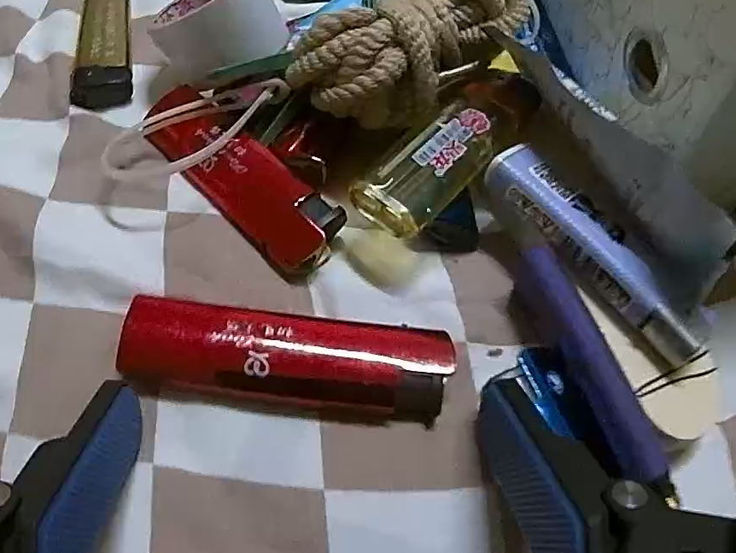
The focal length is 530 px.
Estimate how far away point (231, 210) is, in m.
0.150
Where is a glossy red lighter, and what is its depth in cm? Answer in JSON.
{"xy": [360, 371], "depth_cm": 11.7}
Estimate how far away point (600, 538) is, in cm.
6.2
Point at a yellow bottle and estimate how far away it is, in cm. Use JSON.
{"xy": [422, 178], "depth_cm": 13.6}
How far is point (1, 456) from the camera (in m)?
0.108
